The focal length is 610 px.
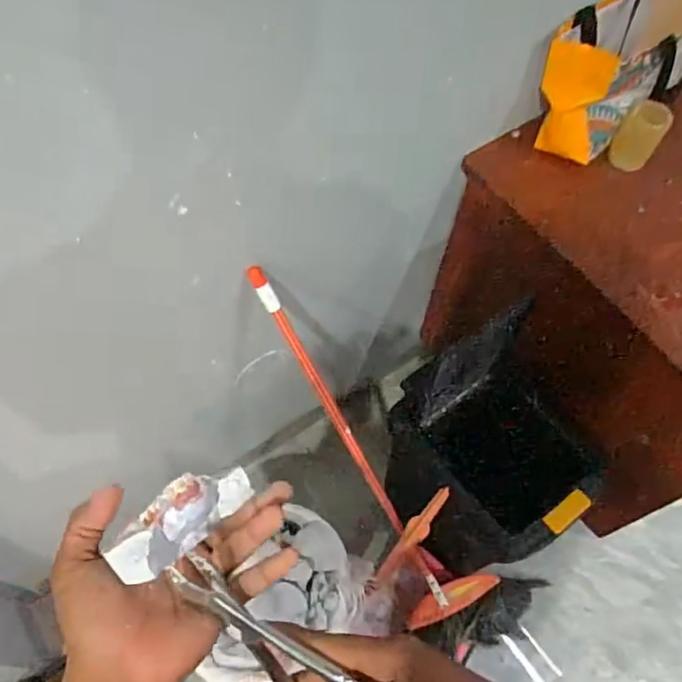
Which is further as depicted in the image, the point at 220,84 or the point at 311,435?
the point at 311,435

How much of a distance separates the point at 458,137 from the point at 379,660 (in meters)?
0.875

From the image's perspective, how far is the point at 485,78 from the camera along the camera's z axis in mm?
1017

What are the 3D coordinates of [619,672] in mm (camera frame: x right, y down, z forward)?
(605, 722, 1280)

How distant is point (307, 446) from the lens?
57.27 inches

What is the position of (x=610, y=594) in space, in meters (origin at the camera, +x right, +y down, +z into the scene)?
(0.616, 0.584, 1.368)

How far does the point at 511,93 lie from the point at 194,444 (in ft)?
2.654

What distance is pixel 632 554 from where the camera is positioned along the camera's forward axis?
1.402 metres

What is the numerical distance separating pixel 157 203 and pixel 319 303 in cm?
45.9

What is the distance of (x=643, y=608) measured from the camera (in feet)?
4.454

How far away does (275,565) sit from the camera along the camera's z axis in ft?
1.191

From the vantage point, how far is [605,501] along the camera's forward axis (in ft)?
3.589

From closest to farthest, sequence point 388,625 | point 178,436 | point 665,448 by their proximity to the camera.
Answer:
point 665,448 < point 178,436 < point 388,625

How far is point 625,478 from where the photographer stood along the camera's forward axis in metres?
1.053

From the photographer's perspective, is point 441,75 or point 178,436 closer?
point 441,75

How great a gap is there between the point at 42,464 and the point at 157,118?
0.549m

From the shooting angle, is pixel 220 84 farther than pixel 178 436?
No

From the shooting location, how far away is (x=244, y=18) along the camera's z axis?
27.79 inches

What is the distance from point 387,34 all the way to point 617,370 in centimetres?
63.1

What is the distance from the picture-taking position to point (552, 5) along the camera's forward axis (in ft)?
3.176

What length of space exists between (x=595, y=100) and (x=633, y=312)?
0.321m

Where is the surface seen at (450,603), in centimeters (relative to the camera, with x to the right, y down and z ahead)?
(23.9, 57.9, 130.1)

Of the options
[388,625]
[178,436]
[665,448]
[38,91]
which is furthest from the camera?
[388,625]
